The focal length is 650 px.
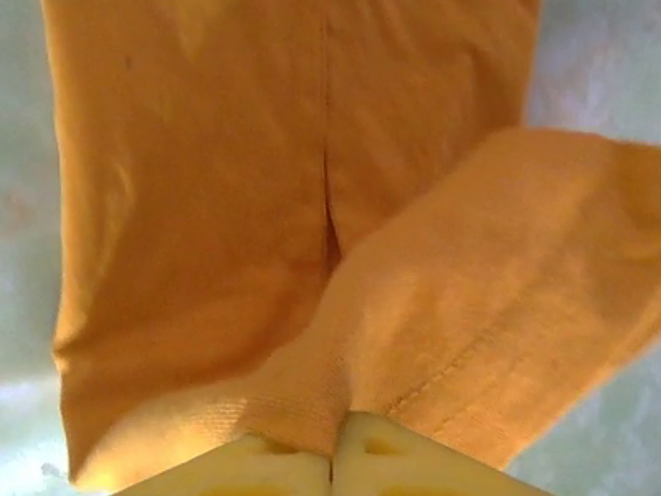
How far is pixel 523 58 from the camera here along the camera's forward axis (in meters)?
0.283

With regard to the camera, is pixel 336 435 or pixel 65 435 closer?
pixel 336 435

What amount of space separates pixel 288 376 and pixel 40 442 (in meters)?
0.159

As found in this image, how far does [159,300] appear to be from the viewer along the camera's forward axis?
0.721 ft

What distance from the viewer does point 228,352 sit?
0.778 feet

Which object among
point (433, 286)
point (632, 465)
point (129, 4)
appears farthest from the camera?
point (632, 465)

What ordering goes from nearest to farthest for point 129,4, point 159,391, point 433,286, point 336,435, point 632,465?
point 336,435
point 433,286
point 129,4
point 159,391
point 632,465

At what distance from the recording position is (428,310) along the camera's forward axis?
0.112 metres

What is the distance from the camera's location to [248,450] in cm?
7.9

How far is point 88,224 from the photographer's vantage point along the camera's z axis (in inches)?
7.90

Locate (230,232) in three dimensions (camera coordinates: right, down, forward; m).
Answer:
(-0.036, -0.006, 0.231)

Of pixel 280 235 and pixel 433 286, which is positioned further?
pixel 280 235

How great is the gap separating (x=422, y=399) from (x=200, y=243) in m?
0.130

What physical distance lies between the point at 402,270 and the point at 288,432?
0.122 ft

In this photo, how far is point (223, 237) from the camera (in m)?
0.229

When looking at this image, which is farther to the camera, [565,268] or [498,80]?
[498,80]

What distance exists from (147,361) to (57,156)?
7.4cm

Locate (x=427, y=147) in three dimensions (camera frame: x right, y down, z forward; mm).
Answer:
(39, -41, 261)

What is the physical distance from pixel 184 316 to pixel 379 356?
134 millimetres

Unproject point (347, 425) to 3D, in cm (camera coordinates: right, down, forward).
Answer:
(0.2, 2.3, 8.6)

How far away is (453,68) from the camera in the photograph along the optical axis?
26.5 centimetres

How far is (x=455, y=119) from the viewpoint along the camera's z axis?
0.266 meters

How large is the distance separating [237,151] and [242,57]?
0.107 ft
